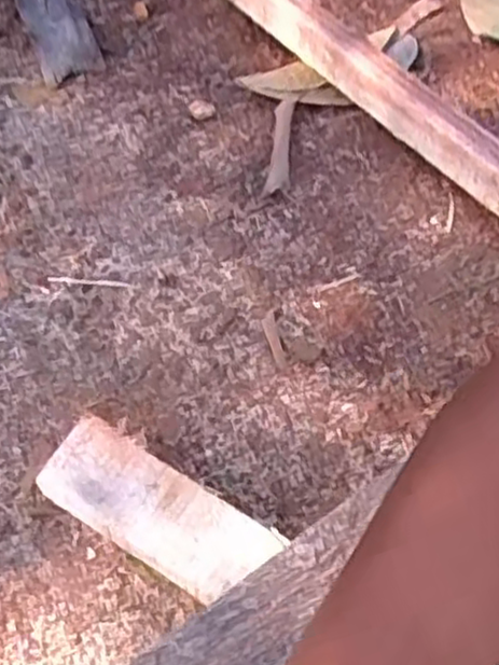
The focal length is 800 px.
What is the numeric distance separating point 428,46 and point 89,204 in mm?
351

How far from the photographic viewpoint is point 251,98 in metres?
0.72

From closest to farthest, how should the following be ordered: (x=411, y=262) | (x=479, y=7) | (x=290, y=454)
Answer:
(x=290, y=454) < (x=411, y=262) < (x=479, y=7)

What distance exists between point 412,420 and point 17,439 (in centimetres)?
27.1

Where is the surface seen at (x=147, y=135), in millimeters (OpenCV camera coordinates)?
(-88, -167, 694)

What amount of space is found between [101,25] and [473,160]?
14.50 inches

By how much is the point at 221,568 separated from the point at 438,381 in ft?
0.70

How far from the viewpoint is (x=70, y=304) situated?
23.49 inches

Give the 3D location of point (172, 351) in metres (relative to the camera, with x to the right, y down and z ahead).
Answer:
(-0.056, 0.015, 0.574)

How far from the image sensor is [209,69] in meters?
0.74

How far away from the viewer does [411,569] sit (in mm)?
283

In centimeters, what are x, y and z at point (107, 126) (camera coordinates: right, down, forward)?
(-12.4, -17.7, 70.3)

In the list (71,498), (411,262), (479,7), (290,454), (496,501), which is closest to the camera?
(496,501)

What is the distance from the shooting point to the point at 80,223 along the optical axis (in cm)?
64.2

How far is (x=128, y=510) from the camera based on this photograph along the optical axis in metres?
0.47

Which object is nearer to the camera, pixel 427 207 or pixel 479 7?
pixel 427 207

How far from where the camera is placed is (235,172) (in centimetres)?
67.4

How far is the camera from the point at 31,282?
606 mm

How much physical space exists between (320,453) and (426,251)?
0.20m

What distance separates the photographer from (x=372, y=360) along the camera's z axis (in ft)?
1.91

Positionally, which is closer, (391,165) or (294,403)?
(294,403)

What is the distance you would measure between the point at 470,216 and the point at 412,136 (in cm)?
8.1

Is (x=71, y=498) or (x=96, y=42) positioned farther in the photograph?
(x=96, y=42)
